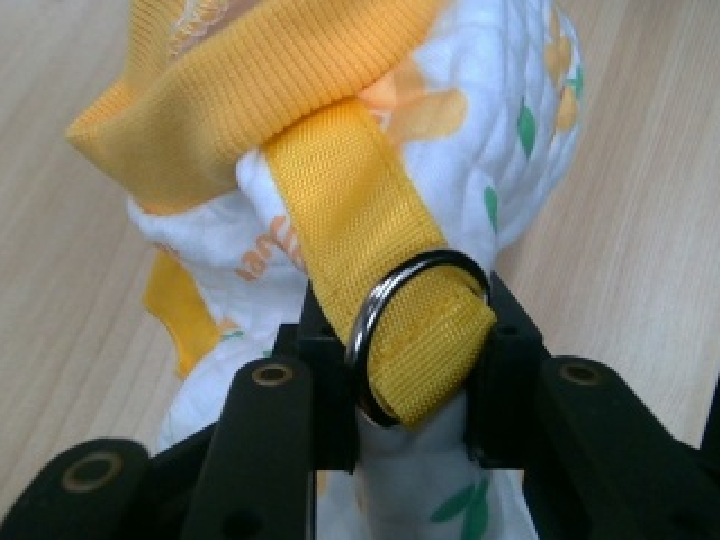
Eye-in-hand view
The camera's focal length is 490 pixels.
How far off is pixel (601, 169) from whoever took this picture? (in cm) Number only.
22.3
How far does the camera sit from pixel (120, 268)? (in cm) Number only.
20.6
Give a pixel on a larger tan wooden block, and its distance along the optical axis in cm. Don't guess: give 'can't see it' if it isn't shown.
can't see it
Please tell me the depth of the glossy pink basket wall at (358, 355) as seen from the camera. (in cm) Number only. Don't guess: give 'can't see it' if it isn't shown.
can't see it
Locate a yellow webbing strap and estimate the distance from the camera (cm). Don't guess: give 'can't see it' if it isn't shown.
(367, 212), 7.8 cm
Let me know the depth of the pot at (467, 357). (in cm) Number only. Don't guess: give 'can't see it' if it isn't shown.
can't see it
